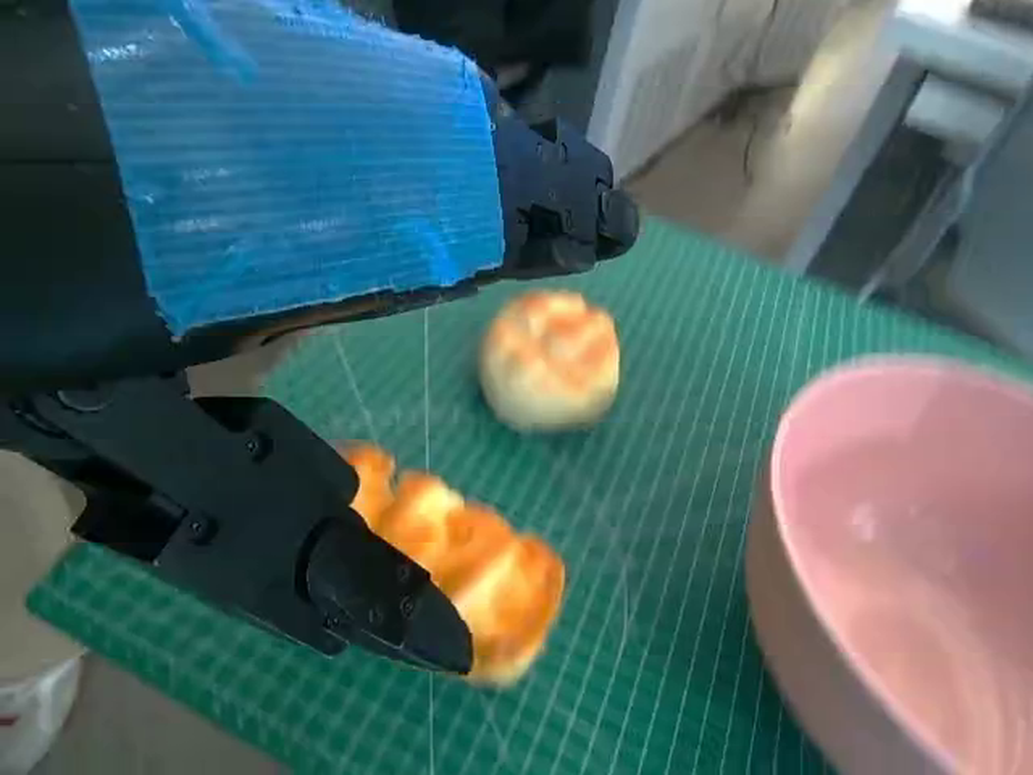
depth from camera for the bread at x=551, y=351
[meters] 0.310 meters
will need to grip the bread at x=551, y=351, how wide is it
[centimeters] 7.1 centimeters
